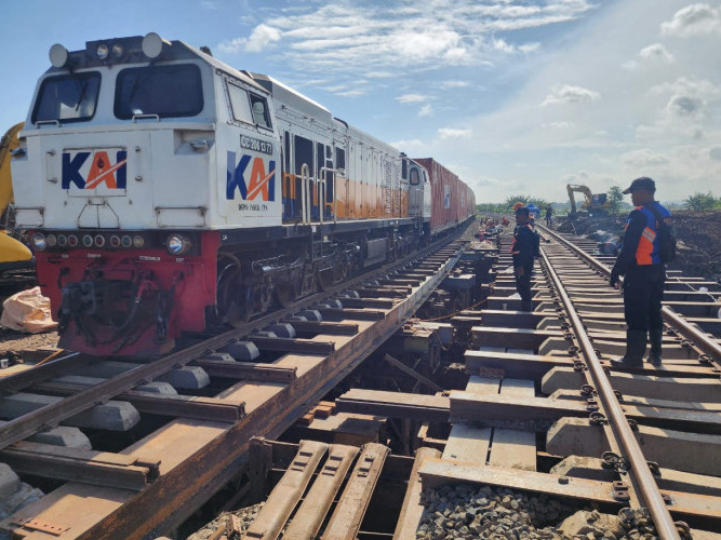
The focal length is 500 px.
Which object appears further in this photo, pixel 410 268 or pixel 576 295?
pixel 410 268

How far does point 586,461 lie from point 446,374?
5376 millimetres

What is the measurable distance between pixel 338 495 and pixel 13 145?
39.3ft

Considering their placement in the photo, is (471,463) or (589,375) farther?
(589,375)

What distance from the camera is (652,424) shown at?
3.88 metres

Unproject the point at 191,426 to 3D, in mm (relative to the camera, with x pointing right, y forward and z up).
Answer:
(-1284, 3861, -1190)

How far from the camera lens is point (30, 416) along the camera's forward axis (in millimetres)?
3733

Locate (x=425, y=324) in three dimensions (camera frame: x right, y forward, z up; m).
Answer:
(1.11, 8.63, -0.93)

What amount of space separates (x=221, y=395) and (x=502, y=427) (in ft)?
7.85

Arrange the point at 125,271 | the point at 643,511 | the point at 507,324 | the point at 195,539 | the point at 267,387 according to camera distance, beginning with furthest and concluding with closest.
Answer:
the point at 507,324 > the point at 125,271 > the point at 267,387 > the point at 195,539 > the point at 643,511

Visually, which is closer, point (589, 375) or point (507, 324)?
point (589, 375)

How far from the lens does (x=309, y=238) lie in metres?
8.25

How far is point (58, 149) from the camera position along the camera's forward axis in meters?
5.56

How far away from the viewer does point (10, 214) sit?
12774 mm

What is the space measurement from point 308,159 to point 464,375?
4.39 meters

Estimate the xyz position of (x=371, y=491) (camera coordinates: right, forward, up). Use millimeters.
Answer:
(72, 3316, -1458)

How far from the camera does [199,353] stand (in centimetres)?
544

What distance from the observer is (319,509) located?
3108 millimetres

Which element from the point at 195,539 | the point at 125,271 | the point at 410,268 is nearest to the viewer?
the point at 195,539

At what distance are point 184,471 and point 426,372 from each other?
5835 millimetres

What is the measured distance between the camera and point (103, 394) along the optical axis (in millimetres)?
4381

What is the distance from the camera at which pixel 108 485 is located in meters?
3.06

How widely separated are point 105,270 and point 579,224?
115 ft
